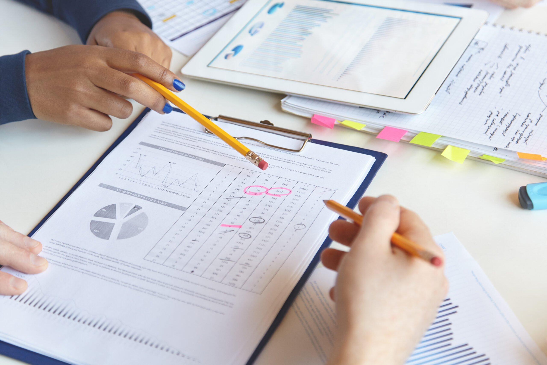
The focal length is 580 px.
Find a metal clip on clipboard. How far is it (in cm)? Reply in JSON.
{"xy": [265, 128], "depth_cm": 53.1}
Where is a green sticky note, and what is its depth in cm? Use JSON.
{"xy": [425, 139], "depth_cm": 50.5}
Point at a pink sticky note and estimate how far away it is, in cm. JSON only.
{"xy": [391, 134], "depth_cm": 51.4}
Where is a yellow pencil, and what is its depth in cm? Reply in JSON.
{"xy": [205, 122], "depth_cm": 50.7}
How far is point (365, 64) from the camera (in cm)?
57.3
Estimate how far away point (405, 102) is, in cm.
52.5
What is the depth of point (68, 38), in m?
0.68
